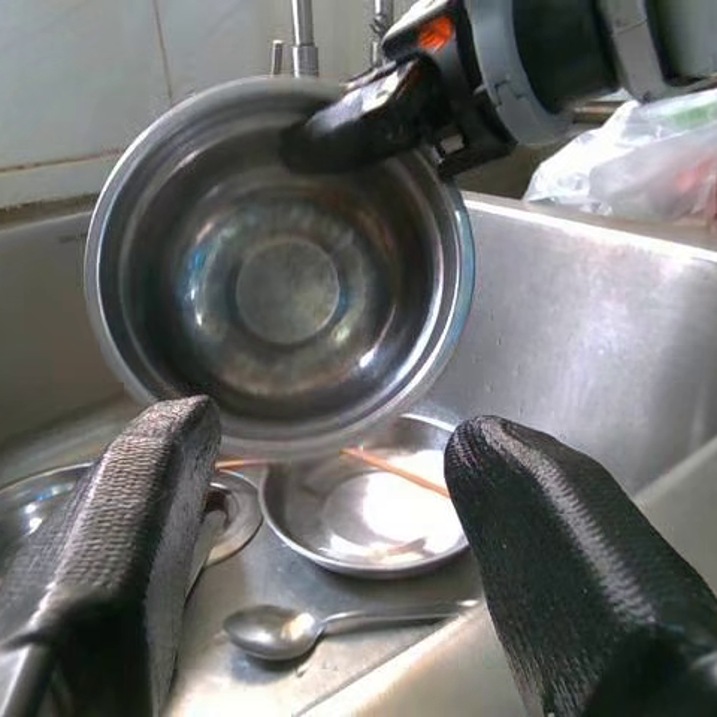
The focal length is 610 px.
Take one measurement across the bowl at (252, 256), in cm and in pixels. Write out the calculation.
Actual size ≈ 16.4 cm
Edges: (121, 157), (426, 387)
Apparent size = √((426 - 121)² + (387 - 157)²) = 382 px
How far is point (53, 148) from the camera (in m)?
0.51
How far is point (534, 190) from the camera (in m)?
0.41
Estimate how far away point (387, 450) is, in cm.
48.8
